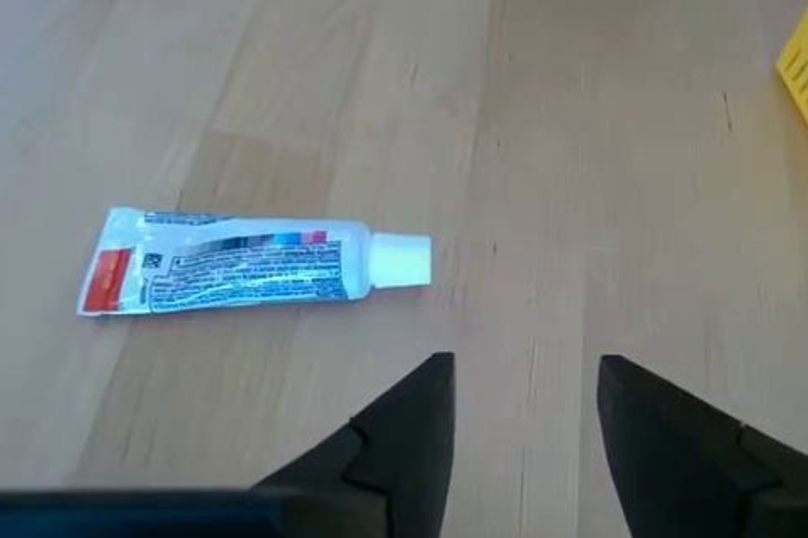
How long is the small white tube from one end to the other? 10.1cm
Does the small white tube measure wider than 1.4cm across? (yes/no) Yes
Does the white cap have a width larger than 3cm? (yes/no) No
